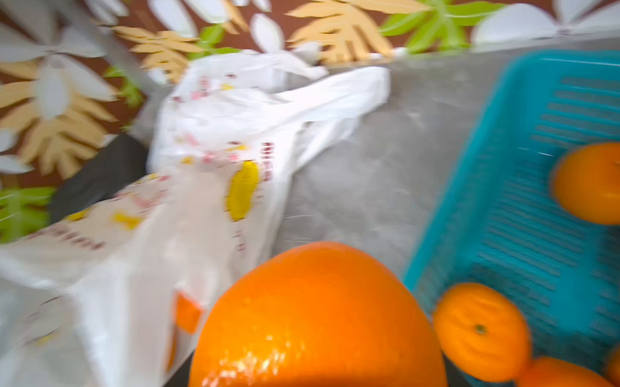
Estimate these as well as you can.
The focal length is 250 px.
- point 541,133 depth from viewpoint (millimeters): 277
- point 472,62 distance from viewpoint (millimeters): 383
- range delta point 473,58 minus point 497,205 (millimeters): 101
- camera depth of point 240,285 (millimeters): 68
